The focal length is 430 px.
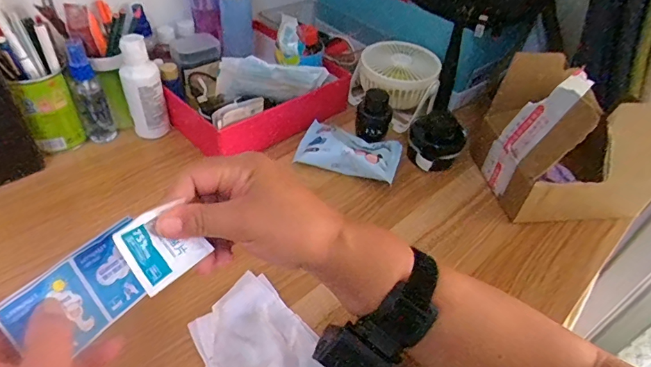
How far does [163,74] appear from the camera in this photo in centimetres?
53.5

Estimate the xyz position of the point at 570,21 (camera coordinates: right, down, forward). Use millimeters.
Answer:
(323, -213, 576)

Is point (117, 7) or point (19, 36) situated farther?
point (117, 7)

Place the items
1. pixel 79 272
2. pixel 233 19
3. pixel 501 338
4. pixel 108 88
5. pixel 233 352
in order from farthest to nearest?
1. pixel 233 19
2. pixel 108 88
3. pixel 233 352
4. pixel 501 338
5. pixel 79 272

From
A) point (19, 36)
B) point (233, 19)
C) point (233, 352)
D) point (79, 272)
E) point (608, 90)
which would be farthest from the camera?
point (608, 90)

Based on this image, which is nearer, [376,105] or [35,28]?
[35,28]

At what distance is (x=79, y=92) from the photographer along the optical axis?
498 mm

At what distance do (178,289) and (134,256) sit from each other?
139mm

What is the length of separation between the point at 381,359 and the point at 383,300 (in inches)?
1.69

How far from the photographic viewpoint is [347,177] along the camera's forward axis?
0.533 metres

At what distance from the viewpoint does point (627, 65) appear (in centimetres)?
60.7

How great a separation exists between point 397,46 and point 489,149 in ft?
0.682

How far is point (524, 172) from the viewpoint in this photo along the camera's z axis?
48.3 centimetres

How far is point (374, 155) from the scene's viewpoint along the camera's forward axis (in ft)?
1.701

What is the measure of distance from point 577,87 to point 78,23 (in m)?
0.516

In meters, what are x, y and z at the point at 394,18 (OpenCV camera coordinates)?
(0.108, -0.255, 0.670)

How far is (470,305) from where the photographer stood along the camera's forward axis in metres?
0.309

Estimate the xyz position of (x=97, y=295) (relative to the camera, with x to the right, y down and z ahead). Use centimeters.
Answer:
(-15.2, 7.5, 28.6)

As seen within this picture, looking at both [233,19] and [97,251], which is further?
[233,19]

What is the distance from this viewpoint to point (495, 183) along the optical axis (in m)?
0.526

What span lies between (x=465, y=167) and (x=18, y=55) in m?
0.529

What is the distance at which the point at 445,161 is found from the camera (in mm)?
544

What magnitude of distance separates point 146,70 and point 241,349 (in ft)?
1.105
